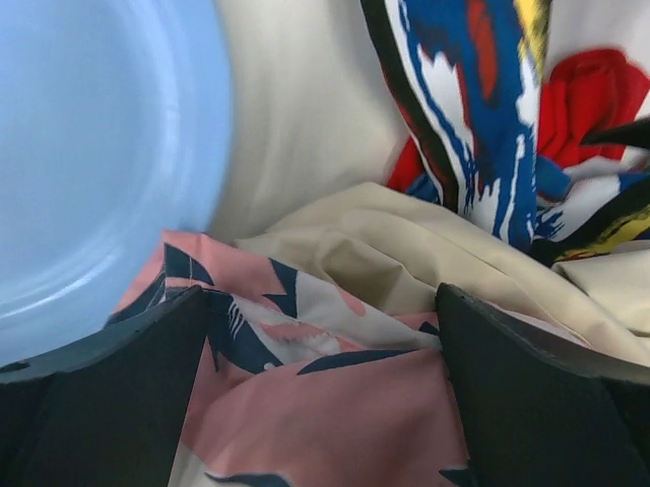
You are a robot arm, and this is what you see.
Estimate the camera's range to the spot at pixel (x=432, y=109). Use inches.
6.5 in

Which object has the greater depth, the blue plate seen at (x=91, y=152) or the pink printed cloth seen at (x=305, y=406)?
the blue plate

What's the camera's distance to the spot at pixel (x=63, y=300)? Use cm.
15.1 cm

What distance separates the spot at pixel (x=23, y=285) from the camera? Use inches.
5.8 in

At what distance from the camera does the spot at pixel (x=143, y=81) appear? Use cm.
14.4 cm

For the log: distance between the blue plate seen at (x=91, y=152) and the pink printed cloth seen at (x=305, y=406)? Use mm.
119 mm

